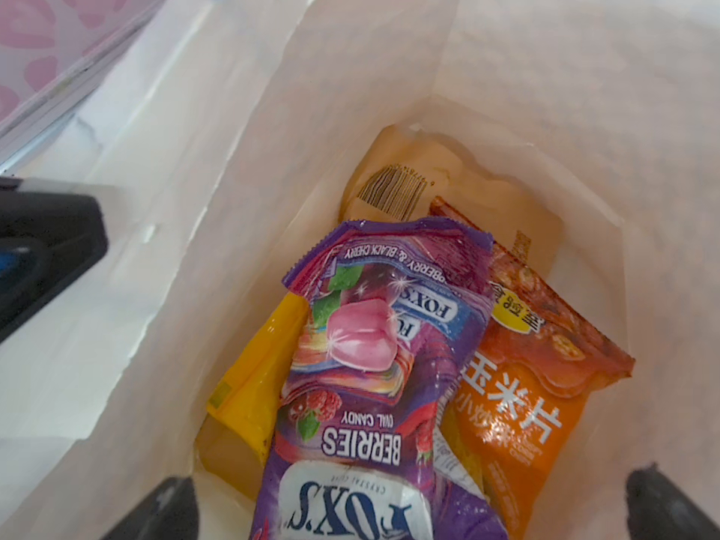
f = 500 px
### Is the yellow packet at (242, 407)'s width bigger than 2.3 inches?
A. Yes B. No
B

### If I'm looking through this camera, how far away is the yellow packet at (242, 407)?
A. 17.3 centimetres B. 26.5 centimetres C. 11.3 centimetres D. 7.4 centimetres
B

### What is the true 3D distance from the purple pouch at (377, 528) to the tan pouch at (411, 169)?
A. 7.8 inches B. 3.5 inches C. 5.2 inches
A

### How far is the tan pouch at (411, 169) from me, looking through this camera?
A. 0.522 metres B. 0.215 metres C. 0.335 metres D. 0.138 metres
C

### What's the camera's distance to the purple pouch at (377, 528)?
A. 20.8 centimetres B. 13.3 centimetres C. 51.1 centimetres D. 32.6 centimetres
A

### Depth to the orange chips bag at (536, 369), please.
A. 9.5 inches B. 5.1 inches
A

